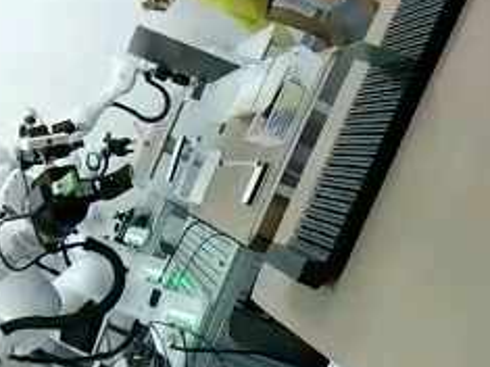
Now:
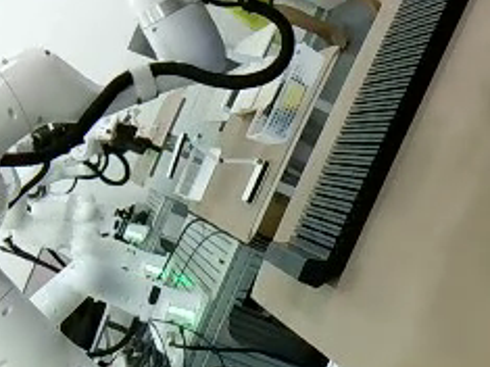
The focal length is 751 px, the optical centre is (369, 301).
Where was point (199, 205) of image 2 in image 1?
[198, 207]
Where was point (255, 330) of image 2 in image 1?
[255, 332]
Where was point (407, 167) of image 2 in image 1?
[406, 168]
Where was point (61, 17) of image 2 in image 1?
[60, 20]
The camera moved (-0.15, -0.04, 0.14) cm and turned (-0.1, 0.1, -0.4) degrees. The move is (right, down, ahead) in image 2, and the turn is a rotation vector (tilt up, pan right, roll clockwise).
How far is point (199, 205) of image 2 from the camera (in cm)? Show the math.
Same point in image 1: (198, 207)
Lens distortion: small
Corrected for the turn = (198, 207) rotated by (0.1, -0.1, 0.4) degrees = (197, 204)
Parallax in x = 197 − 199 = -2 px, too small to triangulate
Estimated depth ≈ 267.5 cm
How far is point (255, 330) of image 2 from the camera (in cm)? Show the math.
Same point in image 1: (255, 332)
Lens distortion: small
Corrected for the turn = (255, 332) rotated by (0.1, -0.1, 0.4) degrees = (253, 330)
Parallax in x = 253 − 255 = -2 px, too small to triangulate
Estimated depth ≈ 220.5 cm
